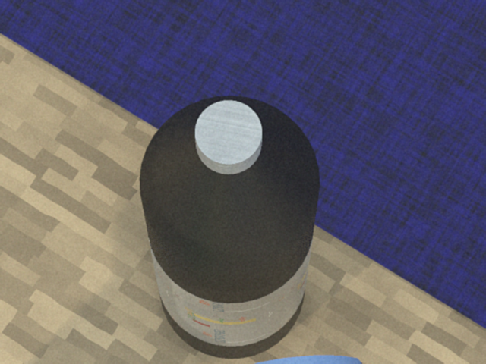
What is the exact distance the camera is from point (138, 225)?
114.7 cm

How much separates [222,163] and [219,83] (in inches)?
50.14

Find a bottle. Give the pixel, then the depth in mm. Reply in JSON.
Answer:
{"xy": [230, 223], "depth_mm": 878}

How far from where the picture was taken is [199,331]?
1066 millimetres

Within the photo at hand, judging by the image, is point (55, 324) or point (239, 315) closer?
point (239, 315)

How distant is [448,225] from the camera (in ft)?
6.750

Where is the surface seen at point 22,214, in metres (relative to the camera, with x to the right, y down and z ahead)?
(-0.135, 0.020, 1.149)

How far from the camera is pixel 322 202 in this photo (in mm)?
2064

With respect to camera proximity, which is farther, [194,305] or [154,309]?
[154,309]

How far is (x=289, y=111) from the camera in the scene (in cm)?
209.4

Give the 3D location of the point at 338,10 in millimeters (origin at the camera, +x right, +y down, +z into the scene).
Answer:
(108, -195, 2128)

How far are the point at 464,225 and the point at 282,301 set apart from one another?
106.5 centimetres

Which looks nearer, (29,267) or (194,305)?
(194,305)

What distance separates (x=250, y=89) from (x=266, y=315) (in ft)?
3.571

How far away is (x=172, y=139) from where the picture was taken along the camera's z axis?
0.891 metres

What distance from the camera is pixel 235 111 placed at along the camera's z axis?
84.0 centimetres

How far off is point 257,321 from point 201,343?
0.251 feet

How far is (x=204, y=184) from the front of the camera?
86.4 centimetres
